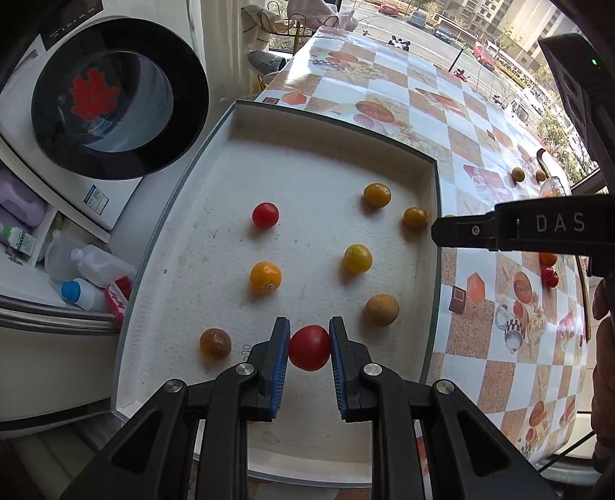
Q1. The surface at (221, 403) is how far from the camera?
A1. Roughly 5.8 centimeters.

Q2. Please estimate how far the surface at (221, 403) lies from the surface at (479, 402).
A2. Somewhere around 25.5 centimeters.

Q3. Quick one: depth of the surface at (245, 397)?
A3. That's 6.7 centimeters.

Q4. Now find how far the surface at (129, 386) is from the surface at (245, 397).
A4. Straight line: 13.9 centimeters.

